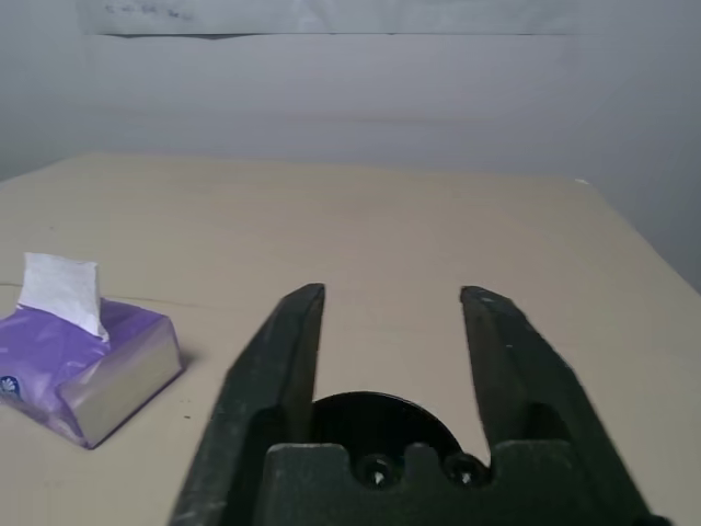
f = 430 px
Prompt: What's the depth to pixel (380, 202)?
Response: Around 78.7 cm.

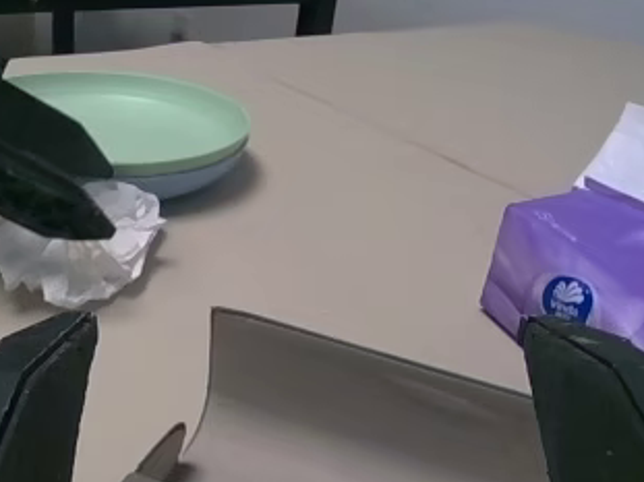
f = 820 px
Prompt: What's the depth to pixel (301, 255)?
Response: Around 44.4 cm.

